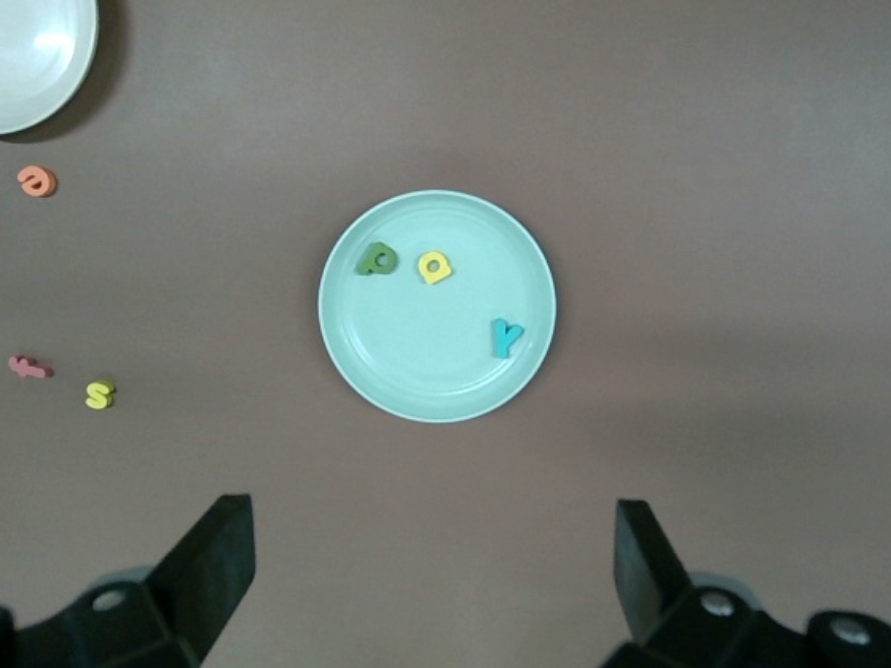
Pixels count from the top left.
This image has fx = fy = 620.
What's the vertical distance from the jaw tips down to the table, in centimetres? 38.2 cm
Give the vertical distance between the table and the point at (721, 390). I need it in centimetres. 0.0 cm
